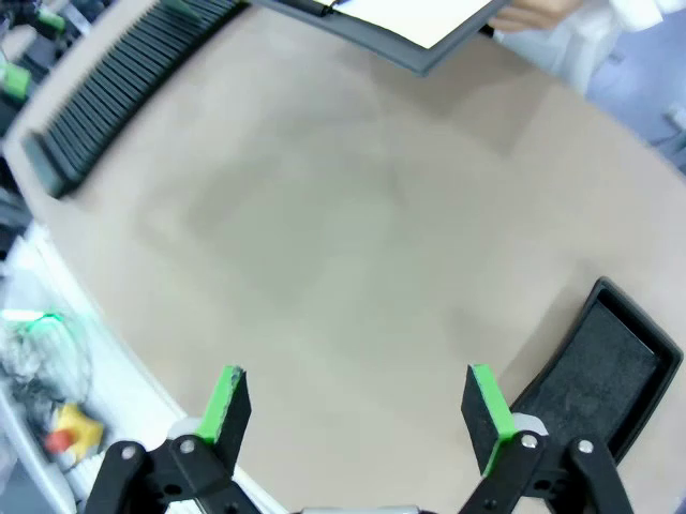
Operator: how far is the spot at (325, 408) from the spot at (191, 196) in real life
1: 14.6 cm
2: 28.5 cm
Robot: 2
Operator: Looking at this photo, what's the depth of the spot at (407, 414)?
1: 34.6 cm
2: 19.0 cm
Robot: 1
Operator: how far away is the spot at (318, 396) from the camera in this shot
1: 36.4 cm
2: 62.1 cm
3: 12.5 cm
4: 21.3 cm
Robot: 1
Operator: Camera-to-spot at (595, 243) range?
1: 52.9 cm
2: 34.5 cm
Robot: 2
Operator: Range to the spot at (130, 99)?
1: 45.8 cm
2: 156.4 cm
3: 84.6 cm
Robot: 1
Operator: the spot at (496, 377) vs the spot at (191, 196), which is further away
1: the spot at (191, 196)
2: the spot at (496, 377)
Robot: 1
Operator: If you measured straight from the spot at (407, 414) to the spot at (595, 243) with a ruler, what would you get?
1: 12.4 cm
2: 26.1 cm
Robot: 2
